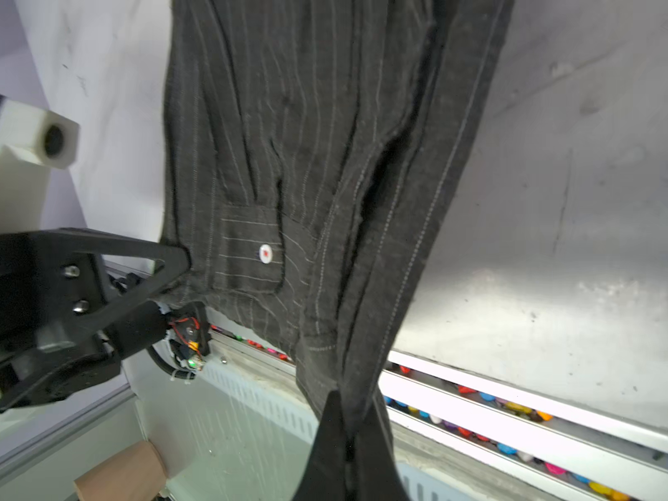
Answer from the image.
(1) is the surface at 141,200 behind the surface at 395,356 depth-wise
Reply YES or NO.
Solution: YES
(2) is the surface at 169,181 behind the surface at 292,426 depth-wise
Reply YES or NO.
Solution: NO
(3) is the surface at 179,413 behind the surface at 17,160 depth-wise
Reply YES or NO.
Solution: YES
(4) Check: the surface at 126,399 nearer than 0.4 metres to camera? Reply YES or NO.
Solution: NO
(5) Estimate how far the surface at 395,356 lies from the surface at 169,181 in the physical scene. Reply in plain English.
Solution: roughly 0.198 metres
